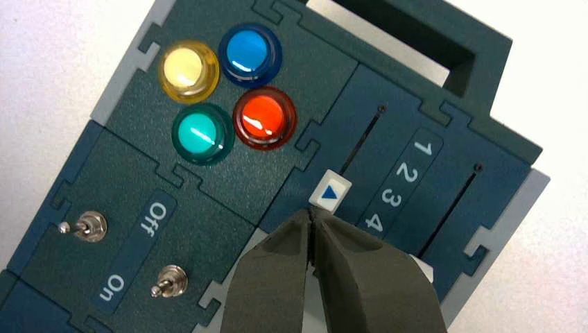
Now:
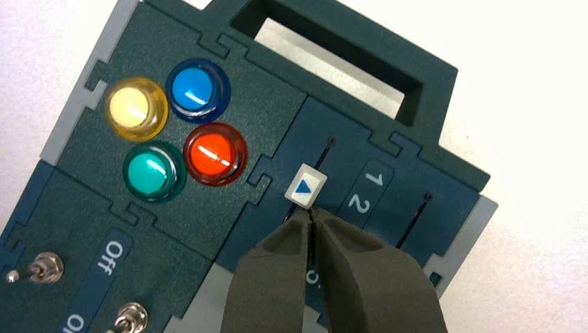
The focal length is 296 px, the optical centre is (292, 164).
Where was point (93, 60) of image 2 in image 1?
[147, 22]
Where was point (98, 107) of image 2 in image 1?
[150, 69]
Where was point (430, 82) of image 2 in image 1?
[483, 53]
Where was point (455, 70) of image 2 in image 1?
[510, 41]
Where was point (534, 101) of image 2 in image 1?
[575, 89]
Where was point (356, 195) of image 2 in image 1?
[404, 164]
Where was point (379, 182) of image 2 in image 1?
[428, 152]
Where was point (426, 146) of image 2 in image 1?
[476, 116]
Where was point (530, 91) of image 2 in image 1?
[571, 79]
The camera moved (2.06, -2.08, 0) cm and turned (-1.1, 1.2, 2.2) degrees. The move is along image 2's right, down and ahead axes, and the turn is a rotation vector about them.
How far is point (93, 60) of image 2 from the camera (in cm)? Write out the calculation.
In image 1: (147, 22)
Lens distortion: small
With the camera's turn undone = (147, 22) rotated by (1.1, -1.2, -2.2) degrees = (132, 19)
Shift in y = 19 − 60 = -41 px
Pixels from centre = 19 − 164 = -145 px
Depth = (focal length × move down − pixels from centre × move ahead) / shift = (296 × (-2.08) − (-145) × 0) / (-41) = (-615.68 − 0) / (-41) = -615.68 / (-41) = 15.0 cm
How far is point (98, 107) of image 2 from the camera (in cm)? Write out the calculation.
In image 1: (150, 69)
Lens distortion: small
With the camera's turn undone = (150, 69) rotated by (1.1, -1.2, -2.2) degrees = (138, 67)
Shift in x = 138 − 98 = 40 px
Pixels from centre = 138 − 292 = -154 px
Depth = (focal length × move right − pixels from centre × move ahead) / shift = (296 × 2.06 − (-154) × 0) / 40 = (609.76 − 0) / 40 = 609.76 / 40 = 15.2 cm
